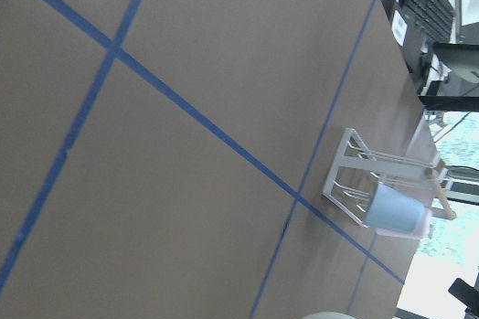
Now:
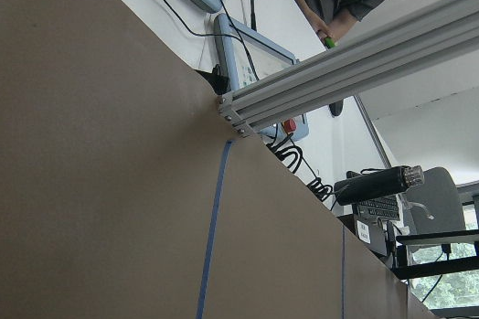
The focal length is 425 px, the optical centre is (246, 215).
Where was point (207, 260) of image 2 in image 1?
out of view
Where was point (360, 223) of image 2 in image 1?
[399, 16]
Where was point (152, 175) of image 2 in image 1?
out of view
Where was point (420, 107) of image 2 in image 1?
out of view
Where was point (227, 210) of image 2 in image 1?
out of view
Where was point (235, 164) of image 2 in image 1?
out of view
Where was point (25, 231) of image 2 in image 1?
out of view
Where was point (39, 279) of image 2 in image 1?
out of view
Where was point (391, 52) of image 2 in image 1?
out of view
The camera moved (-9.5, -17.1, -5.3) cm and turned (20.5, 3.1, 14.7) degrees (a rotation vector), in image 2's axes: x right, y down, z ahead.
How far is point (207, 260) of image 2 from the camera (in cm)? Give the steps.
In image 1: out of view, so can't triangulate
Depth ≈ 52.6 cm
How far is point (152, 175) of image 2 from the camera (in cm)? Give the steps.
In image 1: out of view, so can't triangulate
Depth ≈ 47.7 cm
